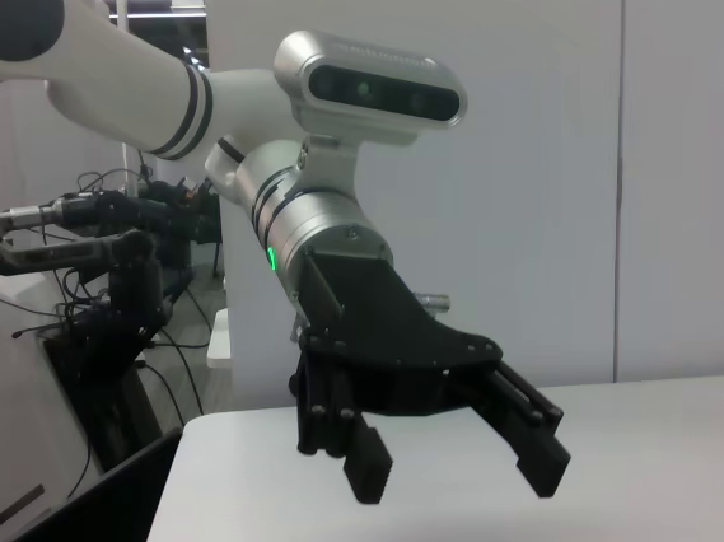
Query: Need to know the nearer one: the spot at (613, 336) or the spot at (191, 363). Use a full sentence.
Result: Checking the spot at (613, 336) against the spot at (191, 363), the one with less depth is the spot at (613, 336).
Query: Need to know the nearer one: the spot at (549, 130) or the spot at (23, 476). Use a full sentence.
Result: Checking the spot at (549, 130) against the spot at (23, 476), the one with less depth is the spot at (549, 130).
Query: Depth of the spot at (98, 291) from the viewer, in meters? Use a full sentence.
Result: Looking through the camera, the spot at (98, 291) is about 1.61 metres away.
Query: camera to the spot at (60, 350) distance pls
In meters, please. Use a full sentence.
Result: Relative to the camera, the spot at (60, 350) sits at a depth of 1.70 metres.
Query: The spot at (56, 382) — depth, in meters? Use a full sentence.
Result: In this image, the depth of the spot at (56, 382) is roughly 1.73 metres.
